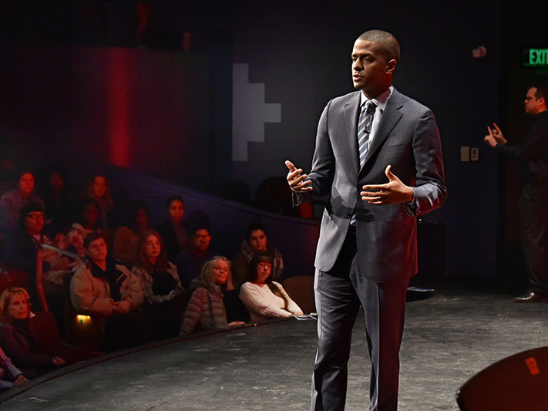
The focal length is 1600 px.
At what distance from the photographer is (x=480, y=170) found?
1415 centimetres

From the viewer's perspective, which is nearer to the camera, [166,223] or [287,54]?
[166,223]

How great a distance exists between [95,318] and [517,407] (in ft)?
22.0

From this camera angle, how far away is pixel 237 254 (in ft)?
35.4

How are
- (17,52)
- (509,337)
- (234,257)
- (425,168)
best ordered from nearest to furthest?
(425,168), (509,337), (234,257), (17,52)

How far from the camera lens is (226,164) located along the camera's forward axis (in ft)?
50.8

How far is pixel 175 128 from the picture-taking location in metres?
15.1

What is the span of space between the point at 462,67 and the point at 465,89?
202 mm

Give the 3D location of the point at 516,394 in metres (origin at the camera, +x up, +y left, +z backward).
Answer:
(-0.29, -0.38, -2.49)

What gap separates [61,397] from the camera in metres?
6.85

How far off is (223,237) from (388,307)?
7.01 metres

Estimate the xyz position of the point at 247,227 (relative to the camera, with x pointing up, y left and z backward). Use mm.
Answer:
(-156, 195, -11571)

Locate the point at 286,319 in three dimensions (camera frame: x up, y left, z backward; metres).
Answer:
(-0.72, -0.08, -10.14)

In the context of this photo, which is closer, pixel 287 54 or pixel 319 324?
pixel 319 324

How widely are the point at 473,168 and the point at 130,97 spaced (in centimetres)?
313

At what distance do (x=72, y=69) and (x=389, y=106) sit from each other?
9426mm

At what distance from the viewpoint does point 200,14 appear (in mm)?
16284

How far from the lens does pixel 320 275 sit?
15.5ft

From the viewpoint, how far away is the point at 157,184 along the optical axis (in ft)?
37.0

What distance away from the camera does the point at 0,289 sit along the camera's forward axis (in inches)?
349

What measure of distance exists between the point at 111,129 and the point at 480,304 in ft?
14.5

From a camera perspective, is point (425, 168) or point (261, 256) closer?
point (425, 168)

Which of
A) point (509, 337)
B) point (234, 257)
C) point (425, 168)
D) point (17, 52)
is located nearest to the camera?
point (425, 168)
